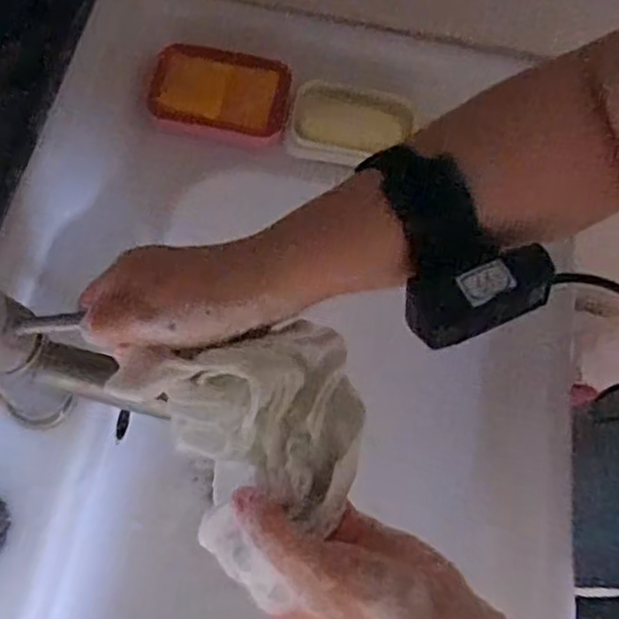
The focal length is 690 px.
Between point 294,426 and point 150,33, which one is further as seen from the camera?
point 150,33

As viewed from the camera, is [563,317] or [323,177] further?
[563,317]

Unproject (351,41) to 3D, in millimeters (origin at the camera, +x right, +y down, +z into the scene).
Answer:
(42, -275, 683)

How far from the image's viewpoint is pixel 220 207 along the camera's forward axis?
631mm

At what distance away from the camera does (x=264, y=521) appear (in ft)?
1.14

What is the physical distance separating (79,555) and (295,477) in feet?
1.02

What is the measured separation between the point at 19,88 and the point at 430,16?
0.48 metres

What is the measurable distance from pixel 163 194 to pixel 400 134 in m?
0.23

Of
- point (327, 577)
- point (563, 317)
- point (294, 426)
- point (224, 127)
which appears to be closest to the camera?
point (327, 577)

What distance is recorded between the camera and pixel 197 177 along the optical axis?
0.63 metres

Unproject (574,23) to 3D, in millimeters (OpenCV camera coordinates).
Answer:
(245, -270, 653)

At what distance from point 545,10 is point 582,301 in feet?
1.97

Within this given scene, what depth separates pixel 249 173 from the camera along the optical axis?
637 millimetres

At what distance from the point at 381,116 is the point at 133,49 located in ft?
0.84

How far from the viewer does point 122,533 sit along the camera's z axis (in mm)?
616

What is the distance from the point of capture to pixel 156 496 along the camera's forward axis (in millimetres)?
660

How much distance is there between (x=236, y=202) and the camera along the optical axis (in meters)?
0.63

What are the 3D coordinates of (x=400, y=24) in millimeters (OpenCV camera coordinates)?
(89, -283, 664)

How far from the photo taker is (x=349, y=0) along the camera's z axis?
64.6 cm

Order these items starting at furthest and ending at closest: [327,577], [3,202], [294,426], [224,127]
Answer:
[224,127], [294,426], [327,577], [3,202]

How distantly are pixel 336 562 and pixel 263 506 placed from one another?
0.135 feet

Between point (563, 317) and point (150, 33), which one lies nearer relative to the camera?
point (150, 33)

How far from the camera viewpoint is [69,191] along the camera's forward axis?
59.1cm
